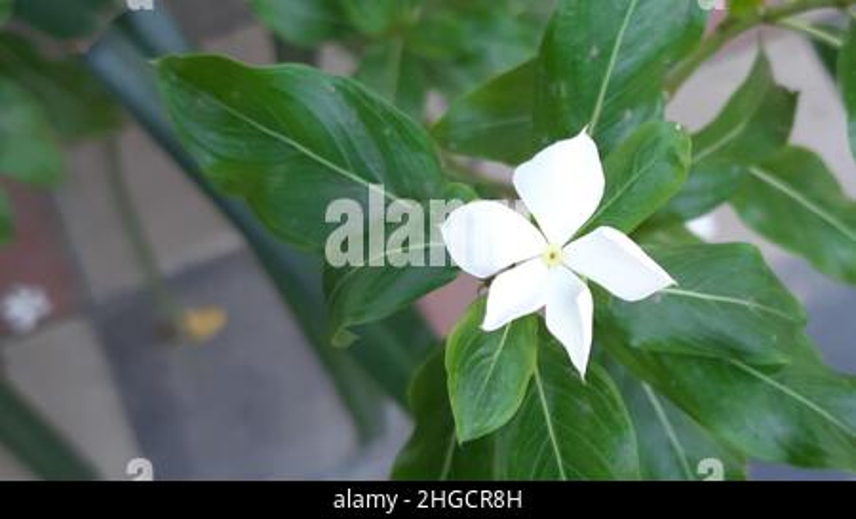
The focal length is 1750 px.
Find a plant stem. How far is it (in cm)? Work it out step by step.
Position in the image: (139, 236)
Endpoints: (107, 141), (172, 324)
Apparent size = √((172 - 107)² + (324 - 141)²) = 194 px
True size ≈ 7.5 cm
Depth = focal length · true size / apparent size = 1750 · 7.5 / 194 = 67.7 cm
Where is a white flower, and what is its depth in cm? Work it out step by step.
Position in the image: (550, 248)
Endpoints: (514, 172), (590, 348)
Apparent size = √((590 - 514)² + (348 - 172)²) = 192 px
True size ≈ 3.6 cm
Depth = focal length · true size / apparent size = 1750 · 3.6 / 192 = 32.8 cm
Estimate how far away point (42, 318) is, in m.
0.719
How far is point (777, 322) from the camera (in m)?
0.373
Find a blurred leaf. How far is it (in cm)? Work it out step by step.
Position in the image: (276, 257)
Endpoints: (97, 44), (402, 405)
Apparent size = √((402 - 97)² + (405 - 44)²) = 473 px
True size ≈ 12.9 cm
Depth = focal length · true size / apparent size = 1750 · 12.9 / 473 = 47.7 cm
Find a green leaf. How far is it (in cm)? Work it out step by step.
Position in the image: (295, 143)
Endpoints: (162, 94), (440, 192)
Apparent size = √((440 - 162)² + (192 - 94)²) = 295 px
True size ≈ 6.2 cm
Depth = focal length · true size / apparent size = 1750 · 6.2 / 295 = 36.8 cm
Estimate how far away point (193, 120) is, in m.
0.363
